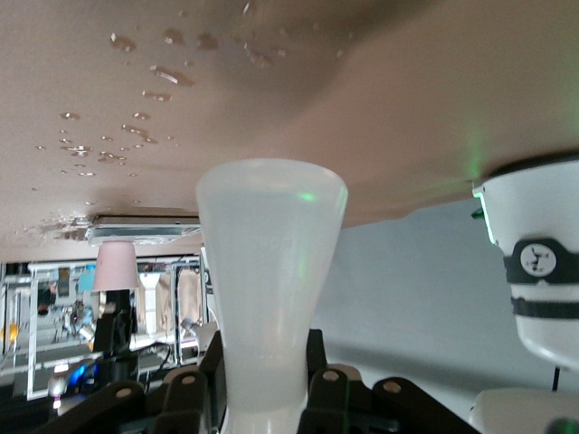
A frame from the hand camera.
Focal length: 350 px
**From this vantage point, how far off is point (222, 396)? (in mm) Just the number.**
134

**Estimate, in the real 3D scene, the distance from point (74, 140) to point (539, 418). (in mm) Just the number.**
567

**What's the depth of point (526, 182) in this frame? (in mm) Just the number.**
420

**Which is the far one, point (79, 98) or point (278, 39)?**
point (79, 98)

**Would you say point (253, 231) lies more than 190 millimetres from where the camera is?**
No.

